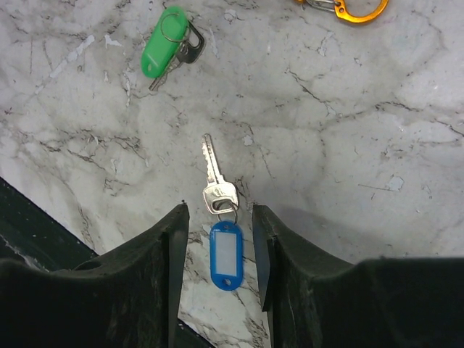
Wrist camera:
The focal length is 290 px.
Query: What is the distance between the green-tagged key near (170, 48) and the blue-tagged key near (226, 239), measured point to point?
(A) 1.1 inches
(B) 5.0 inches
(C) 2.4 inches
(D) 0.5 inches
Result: (B)
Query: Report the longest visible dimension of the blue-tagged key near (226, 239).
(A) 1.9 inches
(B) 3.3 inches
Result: (A)
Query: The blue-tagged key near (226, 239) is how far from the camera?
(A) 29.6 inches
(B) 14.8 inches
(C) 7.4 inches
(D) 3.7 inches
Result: (C)
